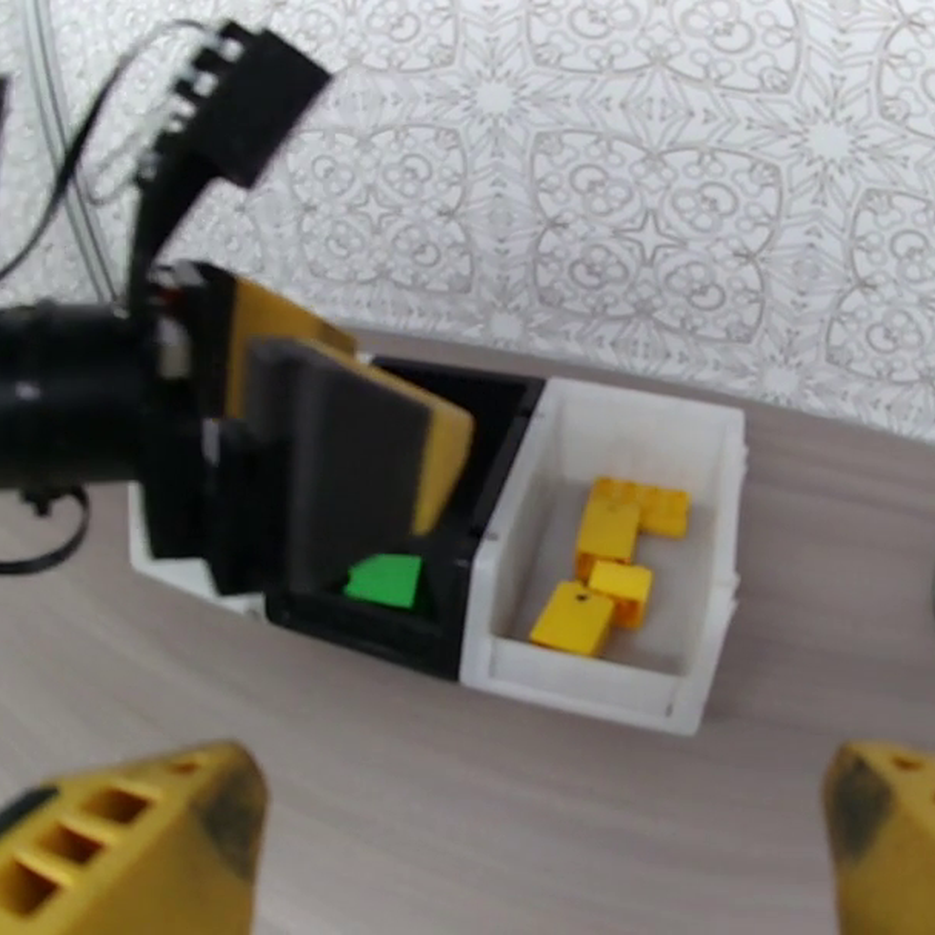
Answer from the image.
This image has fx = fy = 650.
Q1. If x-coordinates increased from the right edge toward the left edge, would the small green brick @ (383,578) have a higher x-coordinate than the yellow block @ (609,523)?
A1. Yes.

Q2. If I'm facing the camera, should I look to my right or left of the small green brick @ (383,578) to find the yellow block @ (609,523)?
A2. Left.

